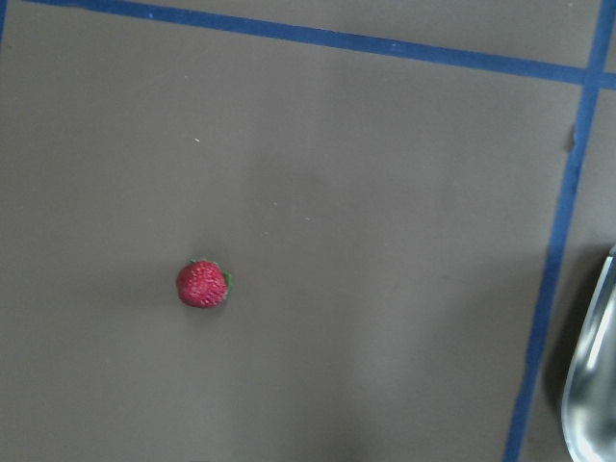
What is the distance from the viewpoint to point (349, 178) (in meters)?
0.290

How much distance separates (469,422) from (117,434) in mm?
241

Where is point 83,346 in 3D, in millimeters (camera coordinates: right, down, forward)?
(-160, 83, 314)

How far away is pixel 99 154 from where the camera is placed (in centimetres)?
30.7

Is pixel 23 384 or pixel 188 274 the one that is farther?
pixel 23 384

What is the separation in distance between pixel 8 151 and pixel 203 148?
0.469ft

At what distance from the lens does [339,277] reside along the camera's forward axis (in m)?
0.293

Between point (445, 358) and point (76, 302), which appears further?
point (76, 302)

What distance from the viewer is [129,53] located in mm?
301

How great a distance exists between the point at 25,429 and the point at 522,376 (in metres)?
0.348

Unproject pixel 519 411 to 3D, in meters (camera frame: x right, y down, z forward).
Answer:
(0.135, 0.117, 0.285)

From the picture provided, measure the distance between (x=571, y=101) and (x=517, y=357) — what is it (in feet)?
0.536

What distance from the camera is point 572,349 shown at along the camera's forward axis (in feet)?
0.917

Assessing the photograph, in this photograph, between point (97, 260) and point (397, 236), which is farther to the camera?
point (97, 260)

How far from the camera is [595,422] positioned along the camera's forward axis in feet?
0.857

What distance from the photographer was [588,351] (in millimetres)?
264

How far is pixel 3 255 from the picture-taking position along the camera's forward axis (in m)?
0.318

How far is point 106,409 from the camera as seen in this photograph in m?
0.314

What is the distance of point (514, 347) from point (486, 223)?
0.267 feet

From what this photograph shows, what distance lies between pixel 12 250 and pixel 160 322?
0.392 ft

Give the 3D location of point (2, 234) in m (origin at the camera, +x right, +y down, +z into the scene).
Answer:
(-0.219, 0.003, 0.317)
